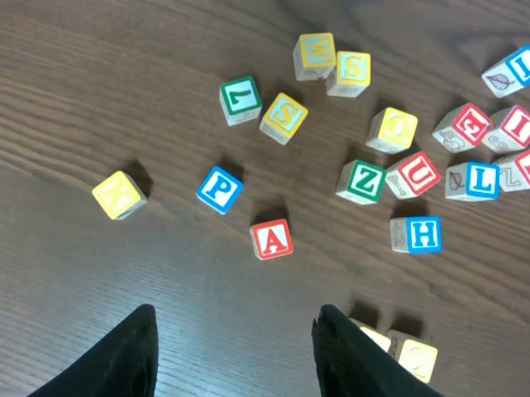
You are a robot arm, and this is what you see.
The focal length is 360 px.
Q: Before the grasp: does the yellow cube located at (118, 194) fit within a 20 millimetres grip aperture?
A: No.
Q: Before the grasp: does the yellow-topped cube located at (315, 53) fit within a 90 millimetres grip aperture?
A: Yes.
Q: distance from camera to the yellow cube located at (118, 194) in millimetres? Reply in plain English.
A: I'd estimate 297 millimetres.
